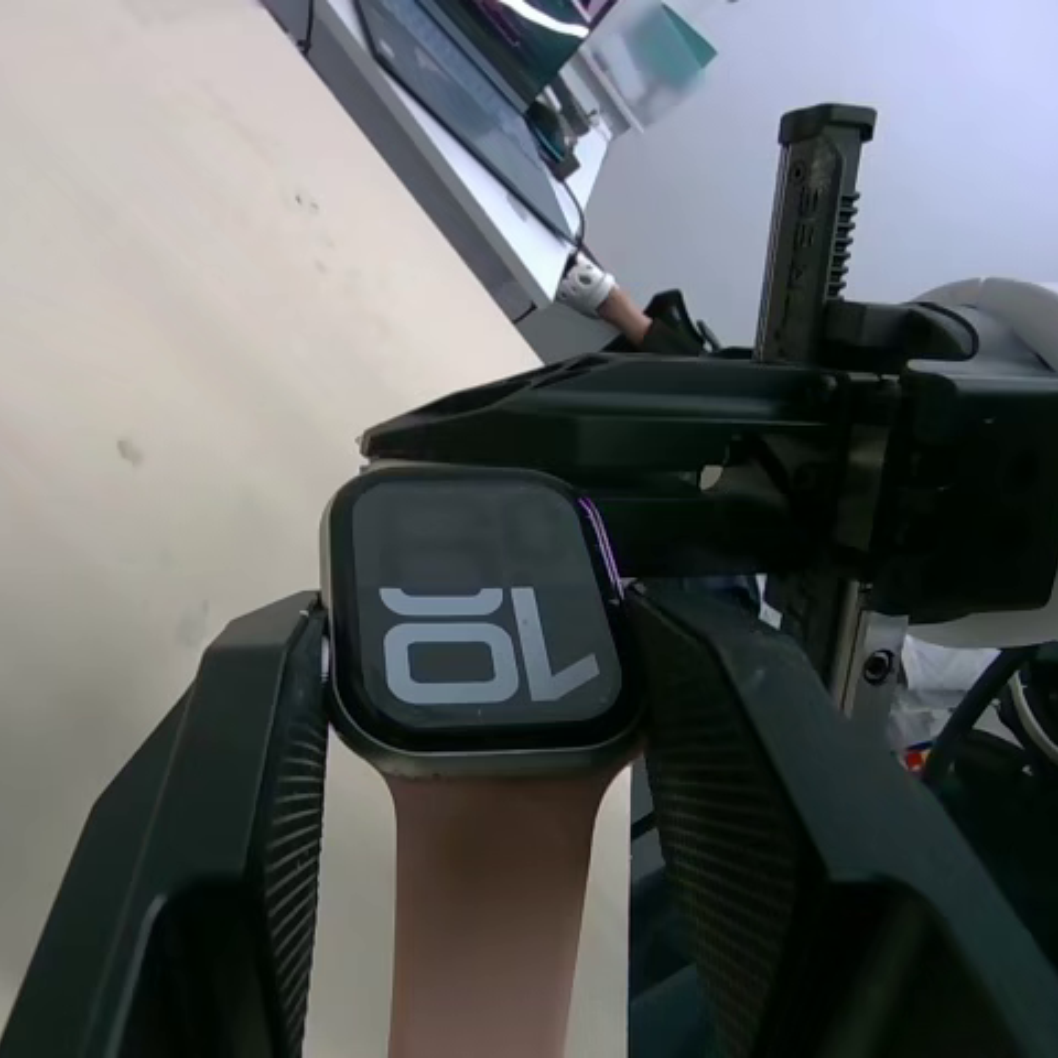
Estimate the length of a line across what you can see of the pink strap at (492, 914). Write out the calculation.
Real span ≈ 2.0 cm
Endpoints: (397, 914), (580, 914)
Span in pixels = 580 - 397 = 183 px
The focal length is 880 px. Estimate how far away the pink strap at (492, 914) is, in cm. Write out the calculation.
Depth = focal length × real span / span in pixels = 880 × 2.0 / 183 = 9.6 cm
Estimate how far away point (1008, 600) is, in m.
0.135
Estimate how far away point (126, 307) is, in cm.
25.6
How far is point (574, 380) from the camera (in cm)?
13.1
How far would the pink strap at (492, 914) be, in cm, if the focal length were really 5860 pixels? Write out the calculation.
Depth = focal length × real span / span in pixels = 5860 × 2.0 / 183 = 64.0 cm
